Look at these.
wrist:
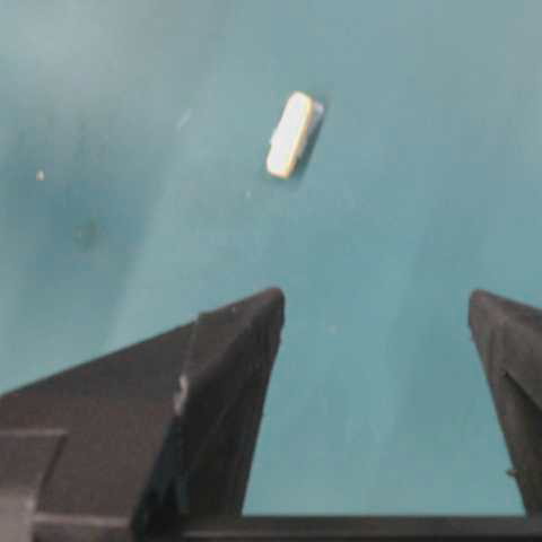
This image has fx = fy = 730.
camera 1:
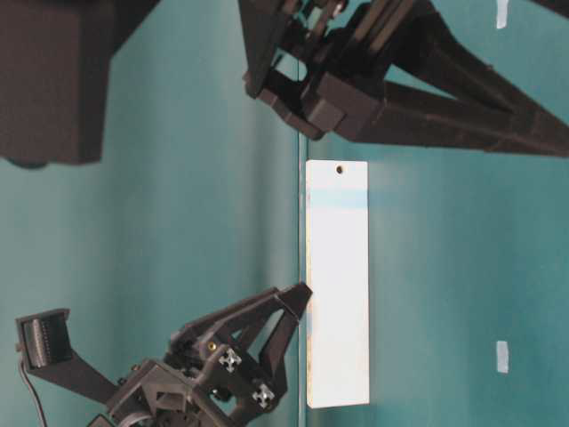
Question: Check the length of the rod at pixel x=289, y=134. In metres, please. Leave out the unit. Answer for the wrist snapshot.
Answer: 0.025

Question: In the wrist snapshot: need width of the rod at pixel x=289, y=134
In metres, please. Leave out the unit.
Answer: 0.012

